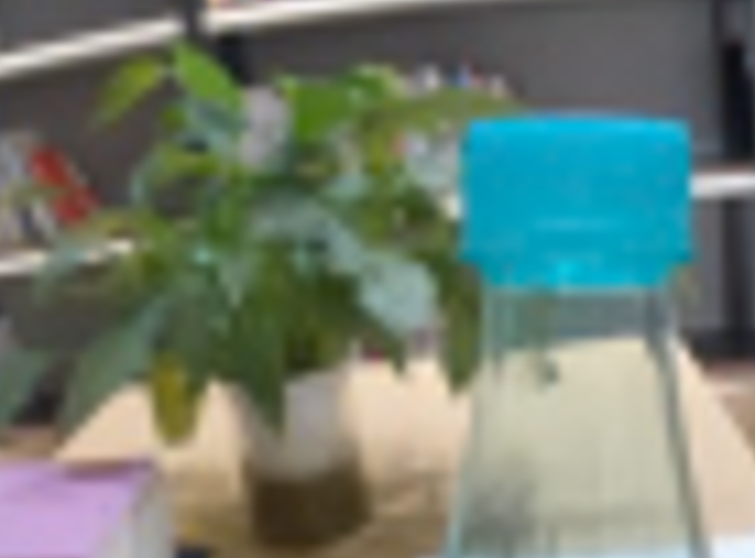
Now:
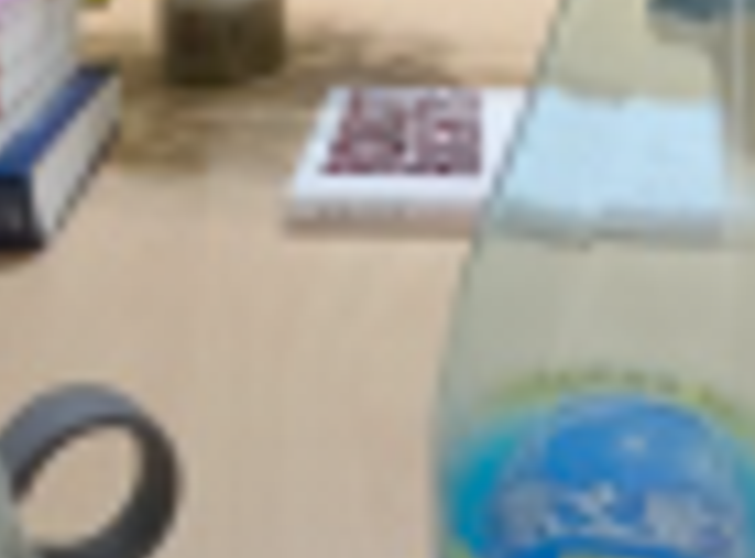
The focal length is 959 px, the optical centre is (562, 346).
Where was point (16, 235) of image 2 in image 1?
out of view
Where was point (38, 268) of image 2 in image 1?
out of view
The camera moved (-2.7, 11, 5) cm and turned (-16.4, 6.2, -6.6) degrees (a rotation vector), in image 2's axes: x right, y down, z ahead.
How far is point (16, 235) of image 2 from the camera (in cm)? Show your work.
Match in image 1: out of view, so can't triangulate
Estimated depth ≈ 41.0 cm
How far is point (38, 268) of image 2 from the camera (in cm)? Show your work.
Match in image 1: out of view, so can't triangulate
Estimated depth ≈ 40.9 cm
